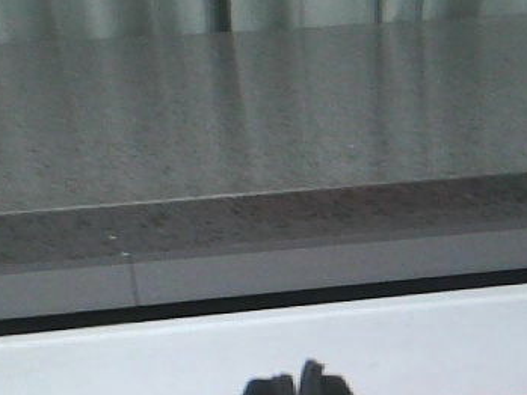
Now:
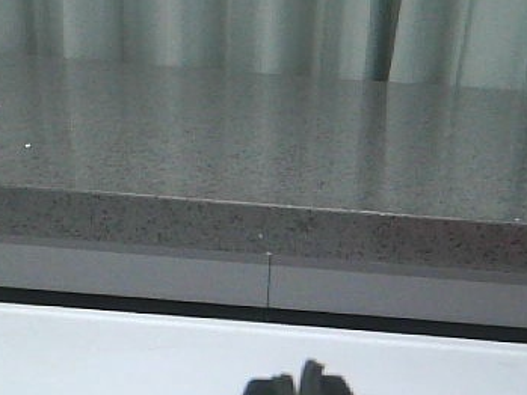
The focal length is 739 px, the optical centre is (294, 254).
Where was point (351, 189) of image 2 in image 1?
[202, 170]
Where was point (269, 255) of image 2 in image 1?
[125, 255]
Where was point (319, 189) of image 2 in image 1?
[167, 176]
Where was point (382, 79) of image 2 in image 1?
[225, 29]
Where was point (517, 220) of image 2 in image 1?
[367, 181]
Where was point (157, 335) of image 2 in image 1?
[22, 359]
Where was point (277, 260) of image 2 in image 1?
[134, 258]
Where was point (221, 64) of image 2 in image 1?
[51, 33]
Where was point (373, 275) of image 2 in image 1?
[237, 256]
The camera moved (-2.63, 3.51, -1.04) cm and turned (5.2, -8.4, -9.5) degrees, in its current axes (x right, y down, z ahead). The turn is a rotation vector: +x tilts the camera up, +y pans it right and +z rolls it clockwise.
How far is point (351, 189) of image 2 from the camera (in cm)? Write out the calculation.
Match in image 1: (202, 170)
Lens distortion: small
With the camera's turn undone = (202, 170) rotated by (-5.2, 8.4, 9.5) degrees = (320, 233)
Parallax in y = 233 − 189 = 44 px
Pixels from centre = 233 − 254 = -21 px
Depth = (focal length × move down − pixels from centre × move ahead) / parallax = (739 × 3.51 − (-21) × (-1.04)) / 44 = (2593.89 − 21.84) / 44 = 2572.05 / 44 = 58.5 cm
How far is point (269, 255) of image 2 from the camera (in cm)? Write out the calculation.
Match in image 1: (125, 255)
Lens distortion: small
With the camera's turn undone = (125, 255) rotated by (-5.2, 8.4, 9.5) degrees = (232, 303)
Parallax in y = 303 − 255 = 48 px
Pixels from centre = 303 − 254 = 49 px
Depth = (focal length × move down − pixels from centre × move ahead) / parallax = (739 × 3.51 − 49 × (-1.04)) / 48 = (2593.89 − (-50.96)) / 48 = 2644.85 / 48 = 55.1 cm
